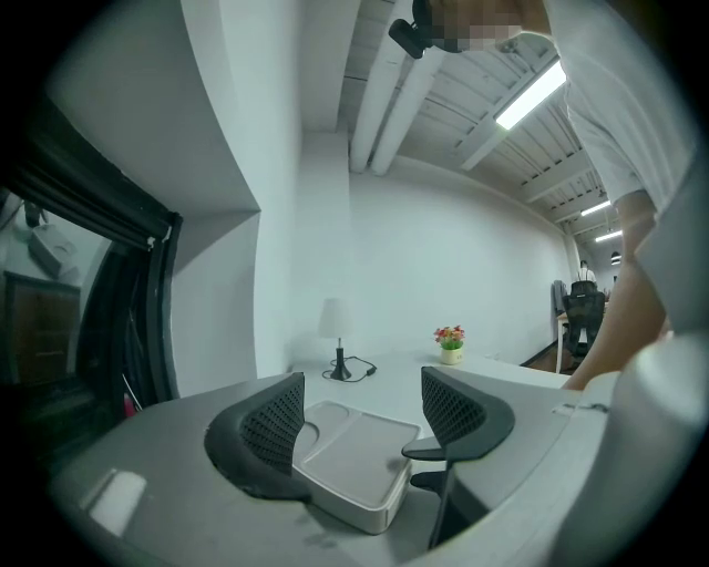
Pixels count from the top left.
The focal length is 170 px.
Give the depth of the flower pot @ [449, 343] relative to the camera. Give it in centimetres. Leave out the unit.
77.9
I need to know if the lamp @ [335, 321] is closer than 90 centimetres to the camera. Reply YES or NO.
YES
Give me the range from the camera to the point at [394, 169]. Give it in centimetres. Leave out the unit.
151.1
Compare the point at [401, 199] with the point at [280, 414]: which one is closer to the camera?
point at [280, 414]
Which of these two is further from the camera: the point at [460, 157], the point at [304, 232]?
point at [460, 157]
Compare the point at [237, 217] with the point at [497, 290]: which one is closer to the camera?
point at [237, 217]
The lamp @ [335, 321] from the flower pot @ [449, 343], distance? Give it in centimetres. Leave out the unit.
59.6
